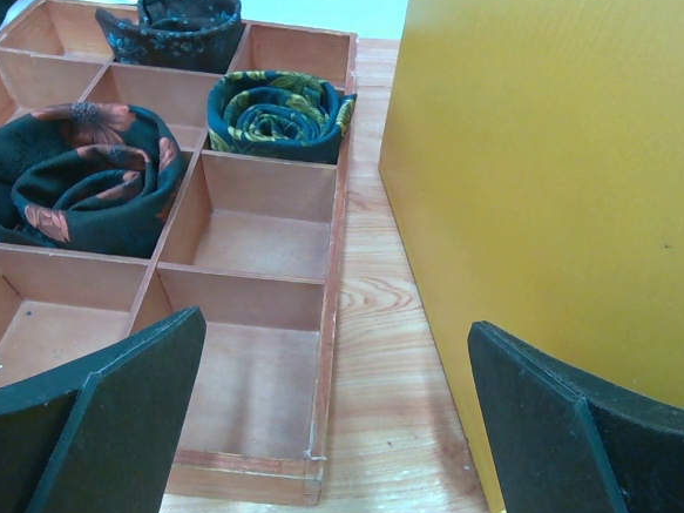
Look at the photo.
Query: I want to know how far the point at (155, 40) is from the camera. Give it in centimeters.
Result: 31.1 cm
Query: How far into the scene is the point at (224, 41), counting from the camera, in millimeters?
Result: 331 mm
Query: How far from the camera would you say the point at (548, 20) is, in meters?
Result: 0.143 m
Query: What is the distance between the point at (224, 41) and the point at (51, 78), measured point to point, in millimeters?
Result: 128 mm
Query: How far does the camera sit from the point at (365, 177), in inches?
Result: 13.4 in
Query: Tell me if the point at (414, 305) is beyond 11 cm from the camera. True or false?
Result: true
